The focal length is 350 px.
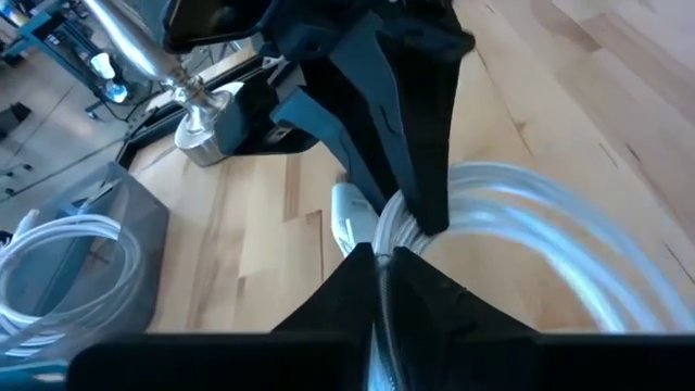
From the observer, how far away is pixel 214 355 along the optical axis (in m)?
0.036

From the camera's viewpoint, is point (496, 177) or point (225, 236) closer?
point (496, 177)

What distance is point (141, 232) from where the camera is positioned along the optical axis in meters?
0.387

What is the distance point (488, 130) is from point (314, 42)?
0.198 m

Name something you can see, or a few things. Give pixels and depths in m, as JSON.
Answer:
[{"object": "white plug", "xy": [353, 221], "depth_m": 0.130}, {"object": "coil", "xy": [382, 232], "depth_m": 0.115}]

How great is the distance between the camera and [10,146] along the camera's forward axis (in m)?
4.008

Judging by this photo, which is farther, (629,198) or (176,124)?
(176,124)

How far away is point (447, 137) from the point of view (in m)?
0.138

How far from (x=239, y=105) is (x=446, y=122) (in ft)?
0.340

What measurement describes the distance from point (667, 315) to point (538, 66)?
0.226 meters

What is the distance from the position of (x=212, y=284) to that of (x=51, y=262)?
8.76 inches

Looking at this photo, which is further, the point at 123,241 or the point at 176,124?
the point at 176,124

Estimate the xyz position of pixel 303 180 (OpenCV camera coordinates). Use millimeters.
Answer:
(-48, -19, 360)

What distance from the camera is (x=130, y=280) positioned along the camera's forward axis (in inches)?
13.21

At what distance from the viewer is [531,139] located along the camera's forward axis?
26.7cm

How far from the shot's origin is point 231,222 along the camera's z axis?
373 mm

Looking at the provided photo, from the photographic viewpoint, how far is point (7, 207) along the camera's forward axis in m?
3.256

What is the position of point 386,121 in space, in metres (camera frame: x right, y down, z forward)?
(0.013, -0.029, 0.130)
